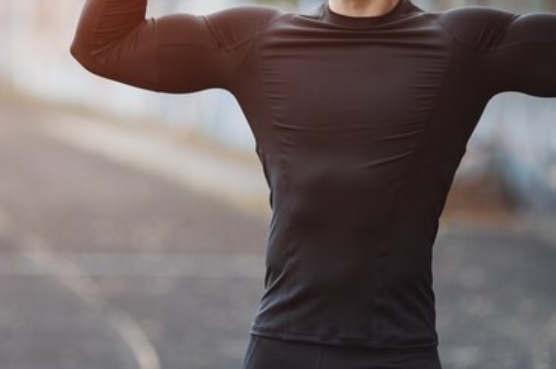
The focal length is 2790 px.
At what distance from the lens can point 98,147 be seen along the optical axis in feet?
151

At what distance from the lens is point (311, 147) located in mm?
5404

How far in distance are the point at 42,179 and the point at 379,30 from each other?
29.4 m

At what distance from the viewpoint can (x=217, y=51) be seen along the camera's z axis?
566 cm

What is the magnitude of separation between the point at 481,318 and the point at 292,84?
12.6 m

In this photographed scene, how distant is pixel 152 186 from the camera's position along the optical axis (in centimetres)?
3437

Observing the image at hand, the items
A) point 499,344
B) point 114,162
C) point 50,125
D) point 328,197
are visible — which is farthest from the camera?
point 50,125

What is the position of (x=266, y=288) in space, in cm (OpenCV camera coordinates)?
(-2, 21, 560)

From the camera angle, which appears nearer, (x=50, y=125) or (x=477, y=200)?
(x=477, y=200)

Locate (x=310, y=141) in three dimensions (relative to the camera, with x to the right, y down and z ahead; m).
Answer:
(0.06, -0.08, 5.41)

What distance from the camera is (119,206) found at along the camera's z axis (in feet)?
98.2

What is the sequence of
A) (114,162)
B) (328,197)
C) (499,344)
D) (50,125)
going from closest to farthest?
(328,197)
(499,344)
(114,162)
(50,125)

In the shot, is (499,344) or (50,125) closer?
(499,344)

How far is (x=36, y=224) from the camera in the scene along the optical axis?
87.6 feet

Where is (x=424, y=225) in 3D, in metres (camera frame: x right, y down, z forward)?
(0.28, 0.08, 5.43)

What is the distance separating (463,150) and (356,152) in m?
0.29

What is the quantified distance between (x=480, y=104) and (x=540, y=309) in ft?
42.8

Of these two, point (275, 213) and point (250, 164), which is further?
point (250, 164)

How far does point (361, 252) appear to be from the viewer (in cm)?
535

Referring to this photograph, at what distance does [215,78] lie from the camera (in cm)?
570

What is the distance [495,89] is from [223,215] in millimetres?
23534

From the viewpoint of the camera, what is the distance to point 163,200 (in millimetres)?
31504

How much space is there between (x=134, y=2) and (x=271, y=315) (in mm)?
697
